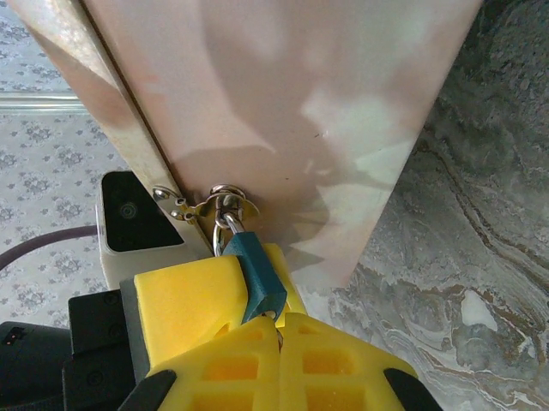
(1) Camera distance of the blue padlock located at (258,276)?
Solution: 95 mm.
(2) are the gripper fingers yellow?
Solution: yes, they're yellow
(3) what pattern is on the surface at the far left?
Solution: It has small grey flower clusters on a pale background.
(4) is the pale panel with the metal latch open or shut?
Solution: shut
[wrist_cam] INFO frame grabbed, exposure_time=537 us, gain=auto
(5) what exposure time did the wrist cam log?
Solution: The wrist cam logged an exposure time of 537 us.
